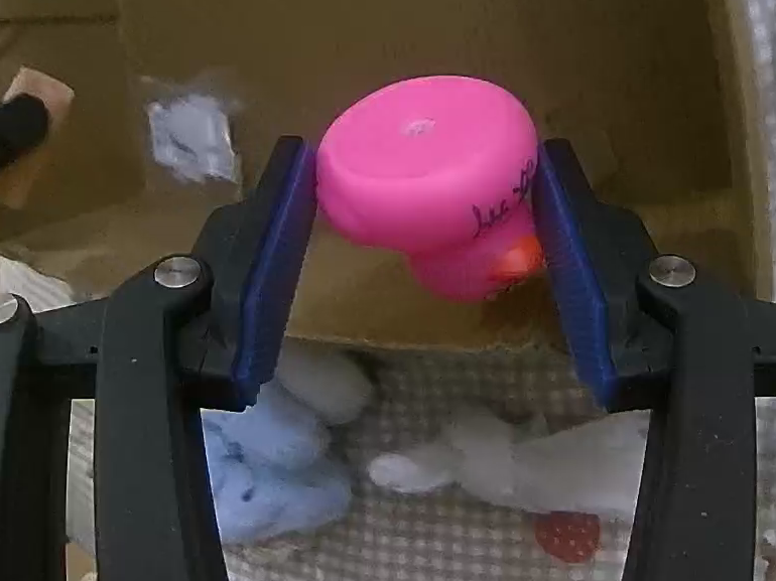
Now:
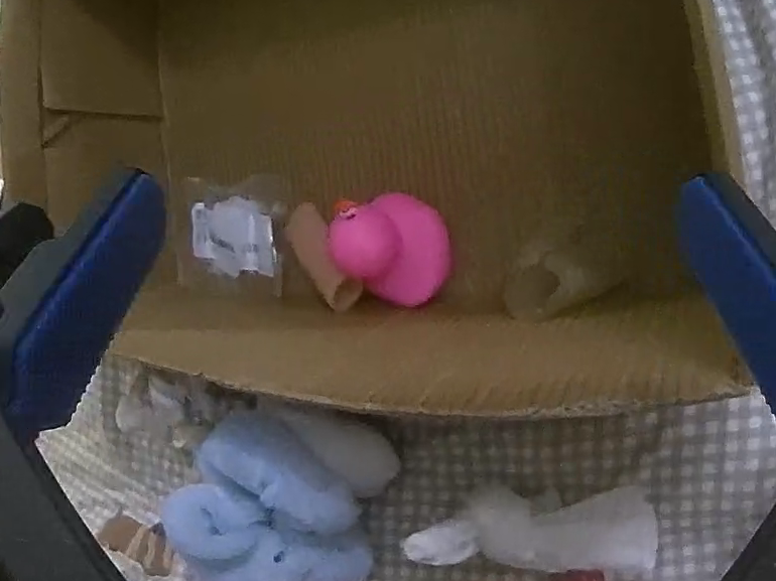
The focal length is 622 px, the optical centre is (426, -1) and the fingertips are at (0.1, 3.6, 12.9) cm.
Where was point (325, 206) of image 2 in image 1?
[285, 100]
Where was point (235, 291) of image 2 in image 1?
[200, 198]
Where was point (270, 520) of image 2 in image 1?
[239, 454]
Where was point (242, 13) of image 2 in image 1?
out of view
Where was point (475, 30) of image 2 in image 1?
out of view
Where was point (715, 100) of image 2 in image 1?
out of view
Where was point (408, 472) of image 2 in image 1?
[383, 396]
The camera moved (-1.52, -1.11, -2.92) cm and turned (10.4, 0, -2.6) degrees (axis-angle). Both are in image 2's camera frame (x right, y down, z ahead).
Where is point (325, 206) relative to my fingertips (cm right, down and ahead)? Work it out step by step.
In image 1: (285, 100)
Lens distortion: small
With the camera's turn undone = (285, 100) rotated by (-10.4, 0, 2.6) degrees = (271, 214)
Disparity in x = 271 − 325 = -54 px
Pixels from centre = 271 − 426 = -155 px
Depth = (focal length × move right − pixels from centre × move ahead) ÷ disparity = (622 × (-1.52) − (-155) × (-2.92)) ÷ (-54) = (-945.44 − 452.6) ÷ (-54) = -1398.04 ÷ (-54) = 25.9 cm
Right of the camera ≈ -4.5 cm
Down from the camera ≈ 9.1 cm
Offset = (right, down, depth) − fingertips = (-4.5, 9.1, 25.9) − (0.1, 3.6, 12.9) = (-4.6, 5.5, 13.0) cm
Between the fingers? no
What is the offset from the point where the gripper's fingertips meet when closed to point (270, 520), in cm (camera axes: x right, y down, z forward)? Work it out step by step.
In image 1: (239, 454)
Lens distortion: too large to triangulate
Depth ≈ 16.3 cm
Right of the camera ≈ -5.8 cm
Down from the camera ≈ 19.2 cm
Offset = (right, down, depth) − fingertips = (-5.8, 19.2, 16.3) − (0.1, 3.6, 12.9) = (-5.9, 15.6, 3.4) cm
Between the fingers? no
